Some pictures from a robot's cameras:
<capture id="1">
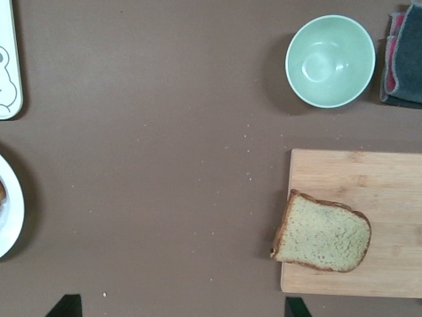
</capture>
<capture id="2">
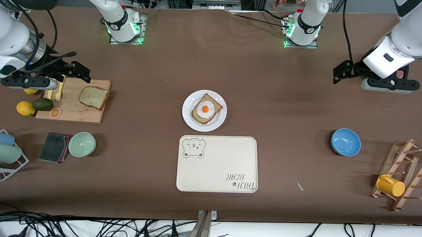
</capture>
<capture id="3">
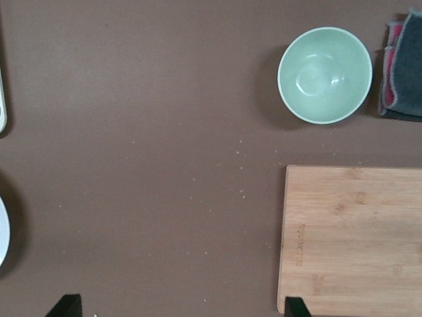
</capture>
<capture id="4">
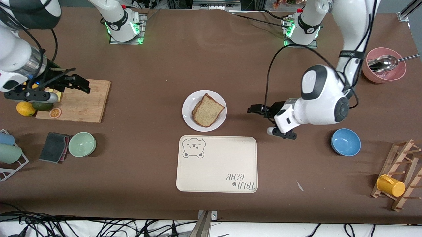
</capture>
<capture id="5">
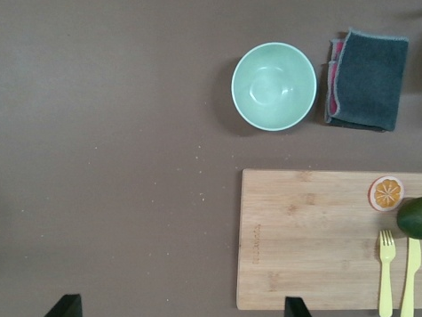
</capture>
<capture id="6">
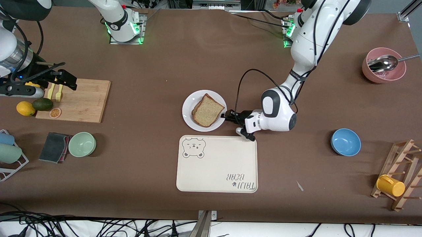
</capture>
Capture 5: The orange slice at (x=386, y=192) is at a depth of 0.55m.
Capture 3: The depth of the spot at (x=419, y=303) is 0.53m.
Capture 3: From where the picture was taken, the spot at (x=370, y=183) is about 0.50m away.
